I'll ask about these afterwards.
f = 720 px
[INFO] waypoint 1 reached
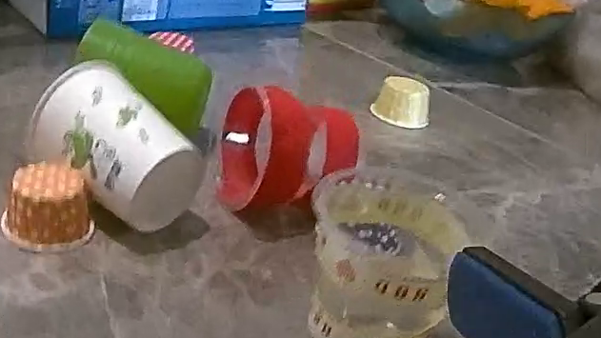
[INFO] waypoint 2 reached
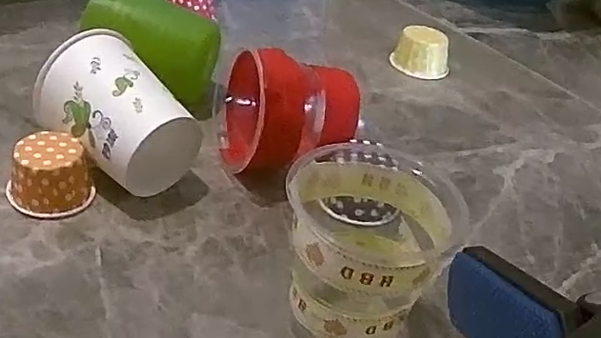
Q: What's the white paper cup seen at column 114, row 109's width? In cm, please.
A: 5.5 cm
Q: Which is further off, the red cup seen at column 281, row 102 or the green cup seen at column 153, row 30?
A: The green cup
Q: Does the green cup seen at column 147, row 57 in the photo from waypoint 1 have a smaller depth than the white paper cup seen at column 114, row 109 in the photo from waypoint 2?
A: Nope
